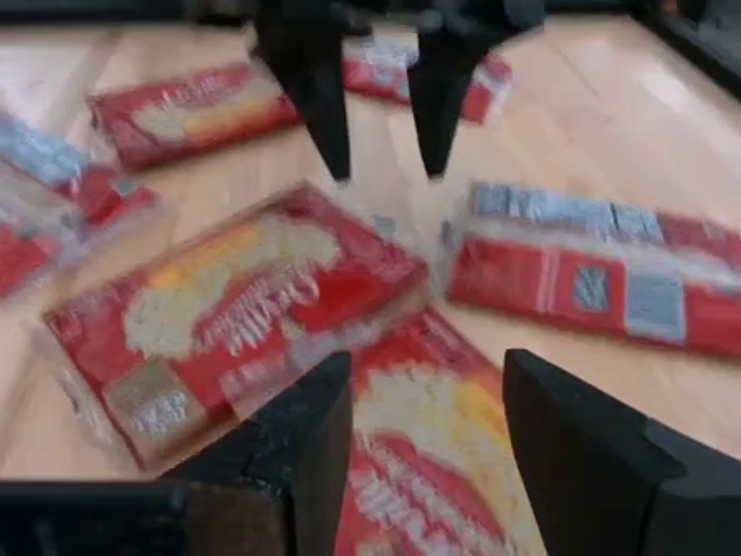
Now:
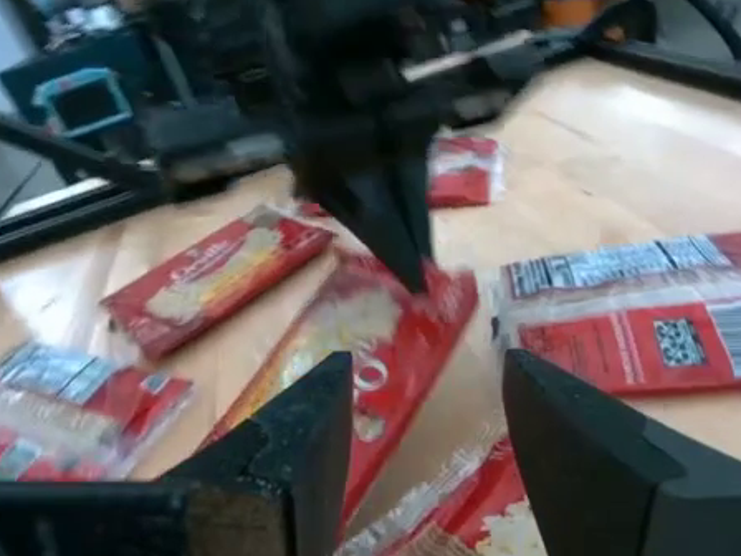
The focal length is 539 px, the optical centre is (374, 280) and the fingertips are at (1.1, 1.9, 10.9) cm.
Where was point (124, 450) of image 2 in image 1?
[83, 236]
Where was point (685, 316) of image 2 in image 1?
[606, 270]
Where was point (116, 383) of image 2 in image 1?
[87, 176]
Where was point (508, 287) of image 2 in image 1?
[470, 202]
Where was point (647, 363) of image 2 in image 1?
[559, 296]
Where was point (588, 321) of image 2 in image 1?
[524, 250]
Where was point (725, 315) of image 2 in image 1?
[638, 278]
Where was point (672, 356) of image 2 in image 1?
[582, 297]
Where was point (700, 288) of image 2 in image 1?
[629, 252]
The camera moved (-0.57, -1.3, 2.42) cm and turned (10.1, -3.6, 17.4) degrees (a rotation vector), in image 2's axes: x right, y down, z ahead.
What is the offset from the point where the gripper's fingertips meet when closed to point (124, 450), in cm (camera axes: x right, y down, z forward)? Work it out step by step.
In image 1: (83, 236)
Lens distortion: small
Without the rotation = (83, 236) rotated by (-10.1, 3.6, -17.4) degrees = (135, 413)
Parallax in y = 413 - 450 = -37 px
Pixels from centre = 413 - 280 = 133 px
Depth = (focal length · move down - pixels from centre · move ahead) / parallax = (539 · (-1.3) - 133 · 2.42) / (-37) = (-700.7 - 321.86) / (-37) = -1022.56 / (-37) = 27.6 cm
Right of the camera = (x - centre x) · depth / focal length = (124 - 374) · 27.6 / 539 = -12.8 cm
Down from the camera = (y - centre y) · depth / focal length = (450 - 280) · 27.6 / 539 = 8.7 cm
Offset = (right, down, depth) - fingertips = (-12.8, 8.7, 27.6) - (1.1, 1.9, 10.9) = (-13.9, 6.8, 16.7) cm
Between the fingers? no
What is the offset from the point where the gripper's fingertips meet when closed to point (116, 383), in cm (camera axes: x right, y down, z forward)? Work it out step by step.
In image 1: (87, 176)
Lens distortion: small
Without the rotation = (87, 176) rotated by (-10.1, 3.6, -17.4) degrees = (127, 354)
Parallax in y = 354 - 383 = -29 px
Pixels from centre = 354 - 280 = 74 px
Depth = (focal length · move down - pixels from centre · move ahead) / parallax = (539 · (-1.3) - 74 · 2.42) / (-29) = (-700.7 - 179.08) / (-29) = -879.78 / (-29) = 30.3 cm
Right of the camera = (x - centre x) · depth / focal length = (116 - 374) · 30.3 / 539 = -14.5 cm
Down from the camera = (y - centre y) · depth / focal length = (383 - 280) · 30.3 / 539 = 5.8 cm
Offset = (right, down, depth) - fingertips = (-14.5, 5.8, 30.3) - (1.1, 1.9, 10.9) = (-15.6, 3.9, 19.4) cm
Between the fingers? no
